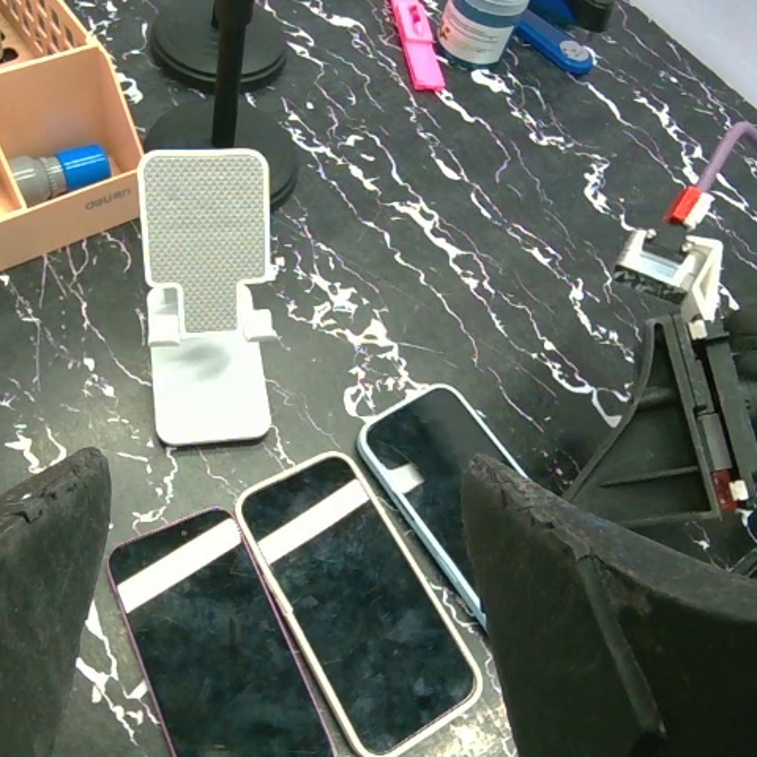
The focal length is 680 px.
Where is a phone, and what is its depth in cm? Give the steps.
Position in the image: (388, 658)
Edges: (295, 636), (418, 572)
Span in the image = √((418 − 295)² + (636 − 572)²) = 139 px
Actual span ≈ 7.4 cm
Distance from the camera = focal length × actual span ÷ span in the image = 680 × 7.4 ÷ 139 = 36.2 cm
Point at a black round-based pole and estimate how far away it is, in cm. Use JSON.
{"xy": [183, 30], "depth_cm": 54.5}
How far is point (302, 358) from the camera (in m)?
0.43
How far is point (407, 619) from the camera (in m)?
0.35
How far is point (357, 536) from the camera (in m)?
0.37
